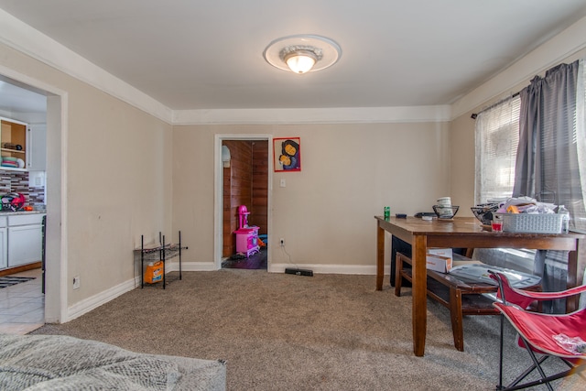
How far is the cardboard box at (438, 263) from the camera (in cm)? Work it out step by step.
Edge pixels: (426, 261), (451, 266)
Actual size ≈ 21.7 cm
Apparent size = sqrt((451 - 426)^2 + (266 - 261)^2) = 25 px
Focal length ≈ 270 px
Distance = focal length * actual size / apparent size = 270 * 21.7 / 25 = 234.4 cm
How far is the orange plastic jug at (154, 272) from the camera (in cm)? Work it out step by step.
Edge pixels: (154, 261), (153, 283)
Actual size ≈ 25.6 cm
Apparent size = sqrt((154 - 153)^2 + (283 - 261)^2) = 22 px
Distance = focal length * actual size / apparent size = 270 * 25.6 / 22 = 314.2 cm
